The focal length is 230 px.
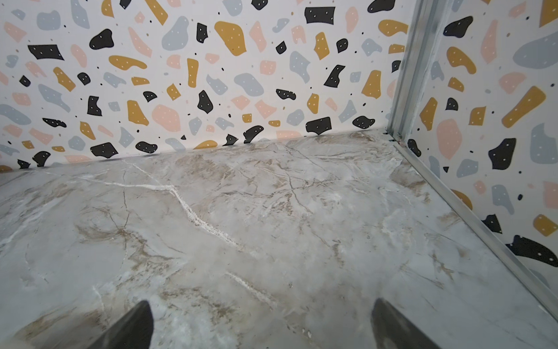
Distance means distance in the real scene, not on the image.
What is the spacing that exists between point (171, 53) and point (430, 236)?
496 millimetres

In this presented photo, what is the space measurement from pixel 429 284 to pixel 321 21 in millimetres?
409

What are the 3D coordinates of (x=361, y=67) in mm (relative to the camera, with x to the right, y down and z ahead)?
(159, -196, 465)

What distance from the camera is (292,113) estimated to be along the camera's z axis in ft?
1.645

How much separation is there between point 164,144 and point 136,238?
0.267 m

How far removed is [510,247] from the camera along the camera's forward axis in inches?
12.73

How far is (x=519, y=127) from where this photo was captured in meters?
0.309

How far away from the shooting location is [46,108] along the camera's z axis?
44.2 cm

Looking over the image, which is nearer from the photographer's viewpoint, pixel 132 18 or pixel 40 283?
pixel 40 283

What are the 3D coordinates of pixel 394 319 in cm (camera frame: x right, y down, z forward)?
(4.0, 4.7, 8.1)

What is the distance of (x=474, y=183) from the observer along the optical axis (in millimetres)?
369

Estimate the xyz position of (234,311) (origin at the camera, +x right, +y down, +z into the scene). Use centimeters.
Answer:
(-4.6, 13.0, 22.4)

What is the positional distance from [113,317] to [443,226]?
0.392 metres

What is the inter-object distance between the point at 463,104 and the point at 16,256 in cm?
69.1

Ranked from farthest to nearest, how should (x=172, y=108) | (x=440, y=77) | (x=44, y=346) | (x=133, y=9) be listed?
(x=172, y=108) > (x=440, y=77) > (x=133, y=9) > (x=44, y=346)

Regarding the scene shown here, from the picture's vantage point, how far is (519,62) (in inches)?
12.09

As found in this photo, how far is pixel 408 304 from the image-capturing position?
0.225m

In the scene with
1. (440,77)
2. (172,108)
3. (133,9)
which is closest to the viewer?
(133,9)

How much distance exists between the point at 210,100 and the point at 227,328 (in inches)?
15.63

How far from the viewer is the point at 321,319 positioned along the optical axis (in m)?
0.217

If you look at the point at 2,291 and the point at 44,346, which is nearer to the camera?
the point at 44,346

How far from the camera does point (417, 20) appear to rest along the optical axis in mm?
419

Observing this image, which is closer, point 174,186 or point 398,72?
point 174,186
